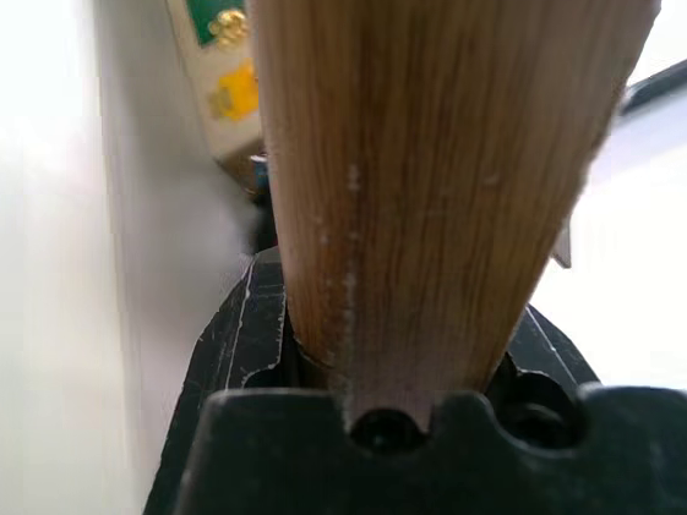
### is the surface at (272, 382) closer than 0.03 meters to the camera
no

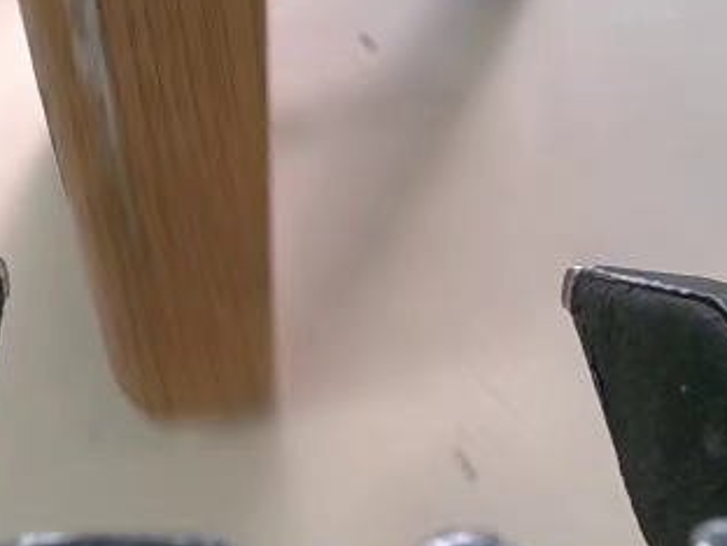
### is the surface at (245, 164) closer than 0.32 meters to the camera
yes

